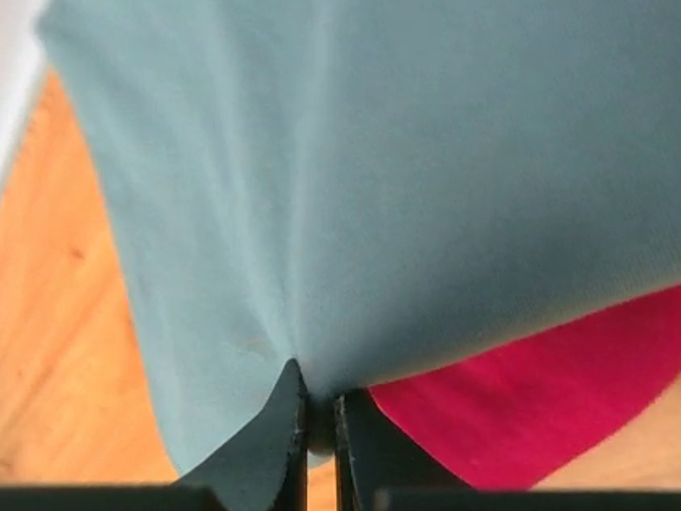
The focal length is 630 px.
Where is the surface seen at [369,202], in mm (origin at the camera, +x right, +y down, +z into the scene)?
(8, -14, 176)

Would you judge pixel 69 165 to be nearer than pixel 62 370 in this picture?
Yes

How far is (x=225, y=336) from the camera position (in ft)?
0.83

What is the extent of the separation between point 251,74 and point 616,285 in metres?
0.14

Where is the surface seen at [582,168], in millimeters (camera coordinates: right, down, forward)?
(55, -20, 146)

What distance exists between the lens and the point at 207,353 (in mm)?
263

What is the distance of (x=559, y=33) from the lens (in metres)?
0.15

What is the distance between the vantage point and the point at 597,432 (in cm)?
16.2

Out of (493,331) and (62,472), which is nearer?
(493,331)

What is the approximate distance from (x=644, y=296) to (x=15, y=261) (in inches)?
15.72

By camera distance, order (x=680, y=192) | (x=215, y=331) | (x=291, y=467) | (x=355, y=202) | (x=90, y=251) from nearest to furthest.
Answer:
(x=291, y=467)
(x=680, y=192)
(x=355, y=202)
(x=215, y=331)
(x=90, y=251)

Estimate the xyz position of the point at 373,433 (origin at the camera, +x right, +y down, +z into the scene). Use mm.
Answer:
(5, 29, 100)

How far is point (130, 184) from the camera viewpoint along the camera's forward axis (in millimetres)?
293

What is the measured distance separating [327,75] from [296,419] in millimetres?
117

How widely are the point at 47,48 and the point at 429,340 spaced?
26.7cm

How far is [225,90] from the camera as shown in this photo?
0.757 feet

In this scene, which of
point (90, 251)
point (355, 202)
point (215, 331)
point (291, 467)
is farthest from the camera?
point (90, 251)

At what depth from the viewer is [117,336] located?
13.42 inches

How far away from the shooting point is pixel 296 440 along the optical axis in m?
0.10

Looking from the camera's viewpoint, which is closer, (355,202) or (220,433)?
(355,202)

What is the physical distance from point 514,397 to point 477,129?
75mm

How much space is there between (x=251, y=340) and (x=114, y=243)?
11.3 cm

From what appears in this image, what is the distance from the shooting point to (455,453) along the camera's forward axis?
0.614 feet
